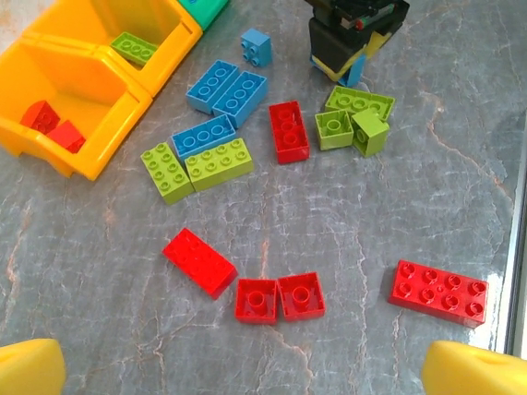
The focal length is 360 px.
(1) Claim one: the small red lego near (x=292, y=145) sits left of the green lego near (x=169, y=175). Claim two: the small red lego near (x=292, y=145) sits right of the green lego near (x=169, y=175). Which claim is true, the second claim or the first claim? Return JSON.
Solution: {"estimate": "the second claim"}
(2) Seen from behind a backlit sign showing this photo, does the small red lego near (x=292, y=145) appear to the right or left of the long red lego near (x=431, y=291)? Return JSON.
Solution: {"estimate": "right"}
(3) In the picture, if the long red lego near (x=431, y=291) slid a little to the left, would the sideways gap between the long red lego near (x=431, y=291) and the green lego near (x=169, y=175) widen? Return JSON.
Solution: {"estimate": "no"}
